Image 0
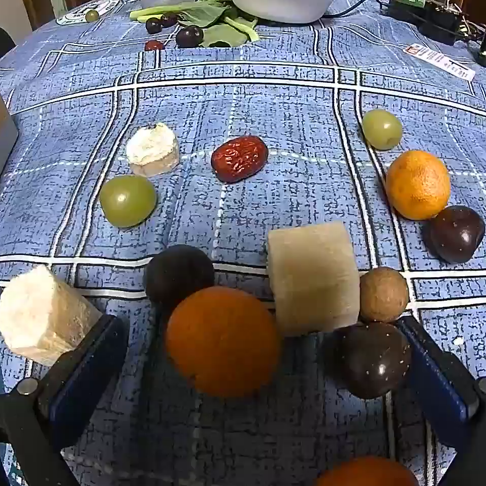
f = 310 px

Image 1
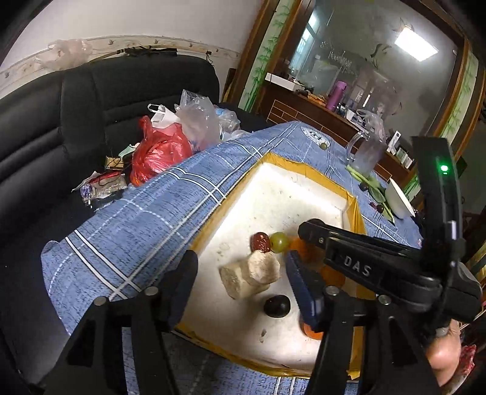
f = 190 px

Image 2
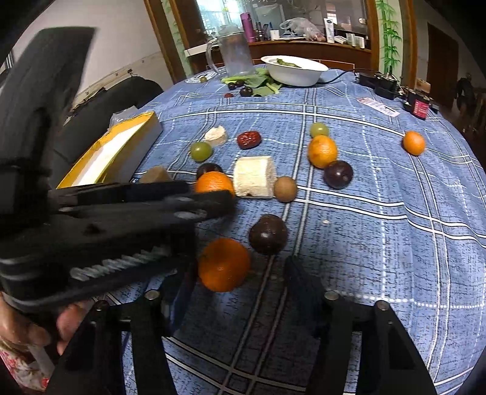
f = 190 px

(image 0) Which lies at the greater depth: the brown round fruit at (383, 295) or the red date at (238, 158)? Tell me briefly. Probably the red date.
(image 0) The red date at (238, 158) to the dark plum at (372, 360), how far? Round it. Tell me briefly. Roughly 11 centimetres in a straight line.
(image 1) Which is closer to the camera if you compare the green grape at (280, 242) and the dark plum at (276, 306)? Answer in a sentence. The dark plum is closer.
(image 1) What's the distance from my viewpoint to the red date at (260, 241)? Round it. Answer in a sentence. It's roughly 19 centimetres from the lens.
